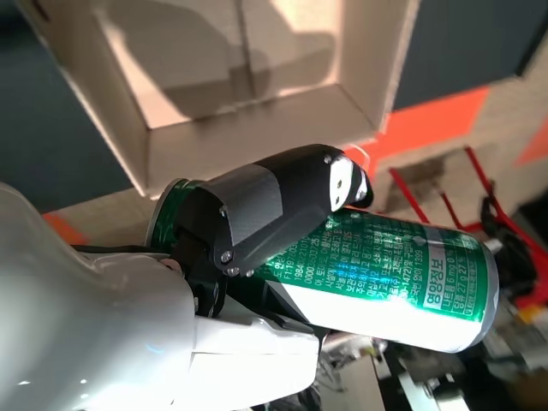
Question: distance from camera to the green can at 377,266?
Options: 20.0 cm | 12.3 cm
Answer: 12.3 cm

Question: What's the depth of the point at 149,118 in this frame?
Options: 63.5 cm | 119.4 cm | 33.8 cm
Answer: 33.8 cm

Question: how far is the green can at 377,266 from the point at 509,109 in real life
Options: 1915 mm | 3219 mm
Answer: 1915 mm

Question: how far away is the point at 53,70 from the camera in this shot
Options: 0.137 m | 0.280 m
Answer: 0.280 m

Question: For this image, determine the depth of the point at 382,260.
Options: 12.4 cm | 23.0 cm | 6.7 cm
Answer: 12.4 cm

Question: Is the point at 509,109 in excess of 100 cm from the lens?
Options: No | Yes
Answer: Yes

